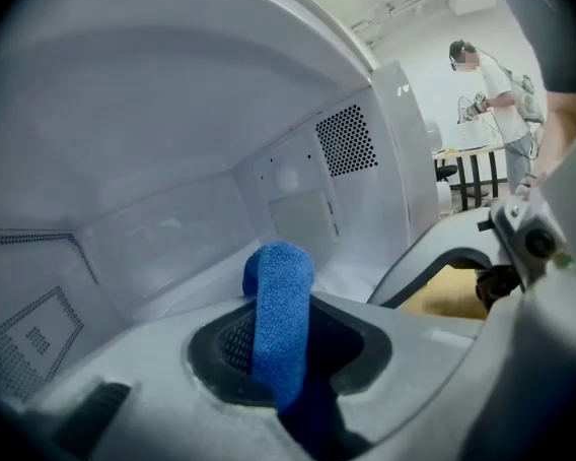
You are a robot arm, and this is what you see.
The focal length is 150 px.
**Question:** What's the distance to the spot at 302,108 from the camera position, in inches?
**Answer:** 4.5 in.

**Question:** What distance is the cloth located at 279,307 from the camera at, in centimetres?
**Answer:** 7.0 cm.

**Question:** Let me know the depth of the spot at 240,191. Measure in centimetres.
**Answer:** 28.2 cm.

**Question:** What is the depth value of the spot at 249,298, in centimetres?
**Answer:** 8.4 cm.

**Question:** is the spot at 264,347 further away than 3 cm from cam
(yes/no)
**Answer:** Yes.

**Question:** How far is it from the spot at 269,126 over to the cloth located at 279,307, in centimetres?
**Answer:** 16.5 cm.

